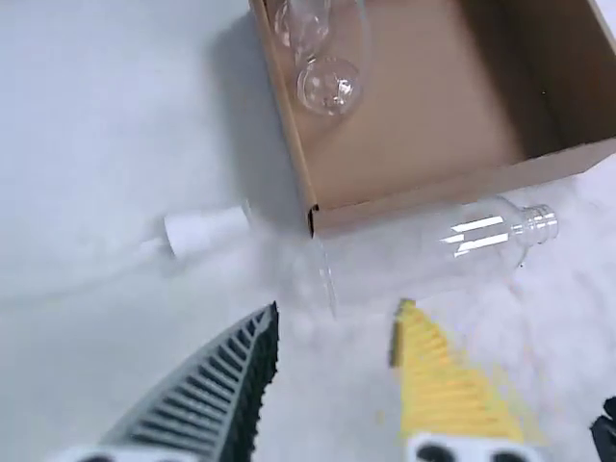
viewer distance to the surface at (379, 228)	223 mm
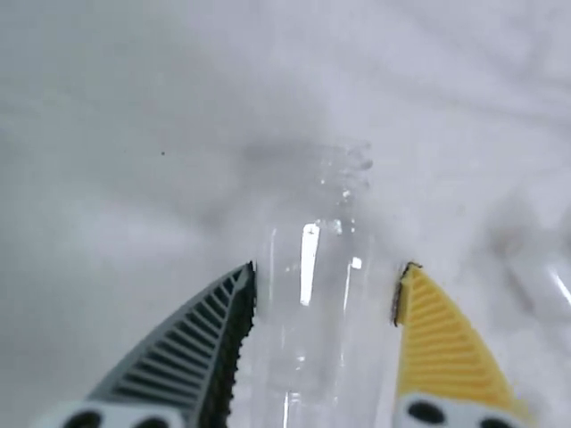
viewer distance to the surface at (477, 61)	115 mm
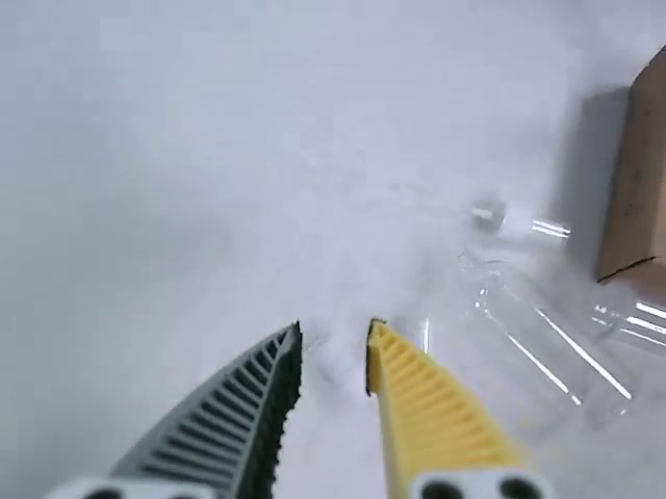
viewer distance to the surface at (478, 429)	89 mm
